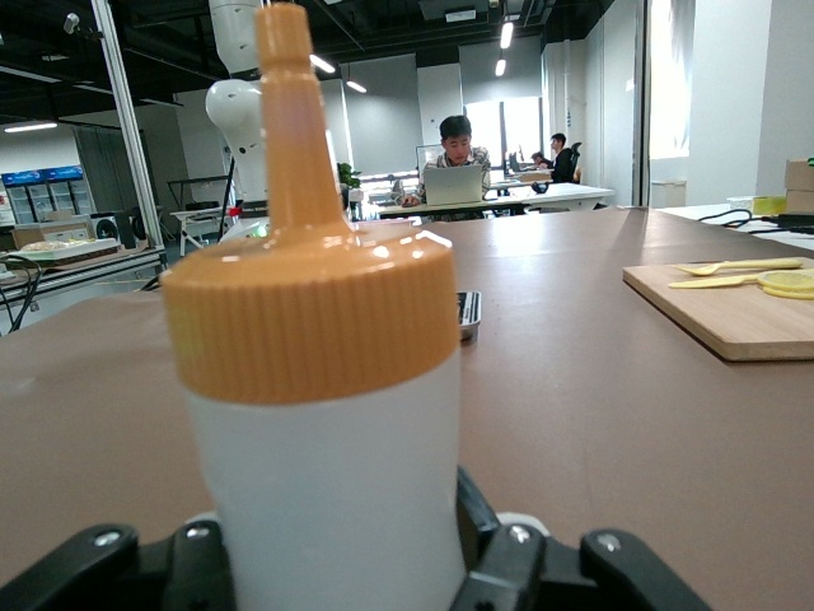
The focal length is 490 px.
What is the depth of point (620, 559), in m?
0.103
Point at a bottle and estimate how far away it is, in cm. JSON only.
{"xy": [314, 330], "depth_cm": 7.9}
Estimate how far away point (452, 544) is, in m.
0.115
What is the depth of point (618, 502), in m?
0.248
